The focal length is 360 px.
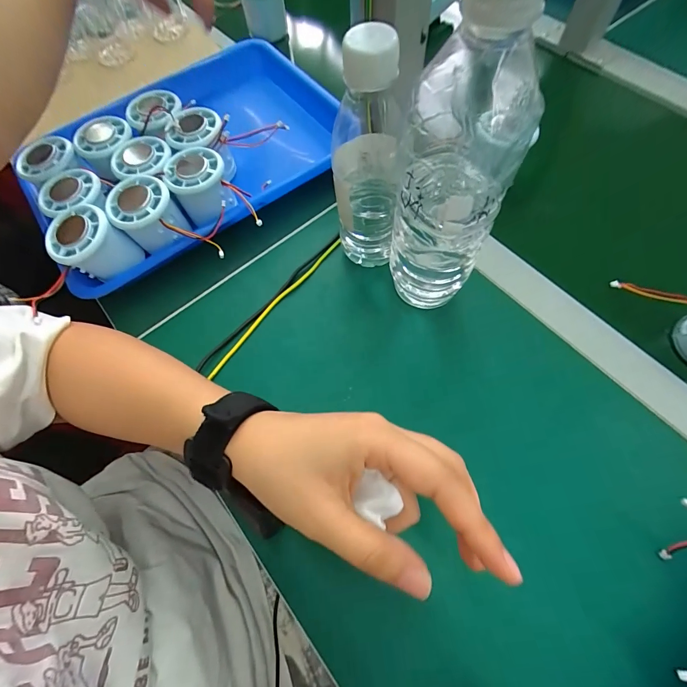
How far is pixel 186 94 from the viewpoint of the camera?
42.5 cm

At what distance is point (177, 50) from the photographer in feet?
1.799

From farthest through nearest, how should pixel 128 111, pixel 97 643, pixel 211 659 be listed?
pixel 128 111 → pixel 211 659 → pixel 97 643

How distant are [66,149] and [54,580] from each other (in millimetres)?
378

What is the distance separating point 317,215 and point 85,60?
475 millimetres

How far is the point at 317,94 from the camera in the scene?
1.368 feet

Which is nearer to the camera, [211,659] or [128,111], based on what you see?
[211,659]

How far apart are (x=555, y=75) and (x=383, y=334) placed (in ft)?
1.606

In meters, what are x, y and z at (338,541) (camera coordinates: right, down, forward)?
(-0.002, 0.093, 0.166)

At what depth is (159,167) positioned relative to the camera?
33.2cm

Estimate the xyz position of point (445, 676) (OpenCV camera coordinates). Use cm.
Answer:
(6.7, 21.9, 23.4)

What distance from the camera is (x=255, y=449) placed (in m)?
0.186

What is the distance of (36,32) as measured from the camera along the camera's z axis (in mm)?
318

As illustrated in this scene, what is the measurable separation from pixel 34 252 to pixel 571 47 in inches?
45.03

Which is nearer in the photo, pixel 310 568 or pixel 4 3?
pixel 310 568

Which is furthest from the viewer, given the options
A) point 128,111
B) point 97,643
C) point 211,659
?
point 128,111

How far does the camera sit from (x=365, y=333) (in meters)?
0.323

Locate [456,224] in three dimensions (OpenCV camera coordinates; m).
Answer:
(0.068, -0.071, 0.213)

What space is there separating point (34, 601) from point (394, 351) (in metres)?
0.295

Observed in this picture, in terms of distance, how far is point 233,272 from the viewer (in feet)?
1.140

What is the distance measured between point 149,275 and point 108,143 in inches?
5.46

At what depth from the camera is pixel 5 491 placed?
209 millimetres
